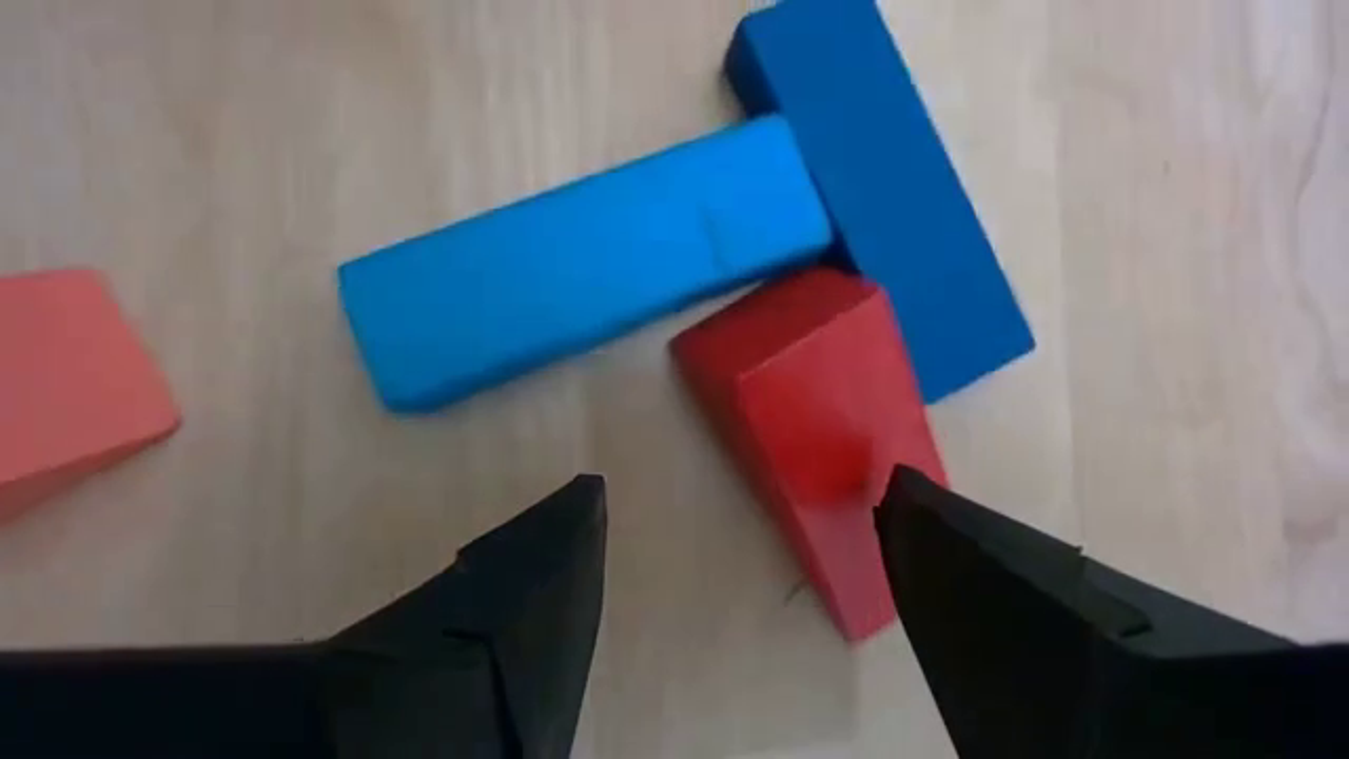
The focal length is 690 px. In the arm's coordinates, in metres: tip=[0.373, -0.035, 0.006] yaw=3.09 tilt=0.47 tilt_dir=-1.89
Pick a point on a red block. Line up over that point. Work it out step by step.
Red block: at (812, 445)
Where the gripper would land: (725, 494)
Error right in the picture ≈ 0.010 m
Error up in the picture ≈ 0.010 m
Picture right, in the arm's axes = (cos(yaw), sin(yaw)) = (cos(3.09), sin(3.09)) = (-0.999, 0.052)
Picture up, in the arm's axes = (-sin(yaw), cos(yaw)) = (-0.052, -0.999)
Move = error right × picture right + error up × picture up = 0.010 × (-0.999, 0.052) + 0.010 × (-0.052, -0.999) = (-0.011, -0.009) m
Target = tip + move = (0.373, -0.035) + (-0.011, -0.009) = (0.362, -0.044) m
Distance to move = √((-0.011)² + (-0.009)²) = 0.014 m
Lined up already (within 0.02 m)? 0.014 < 0.02, so yes
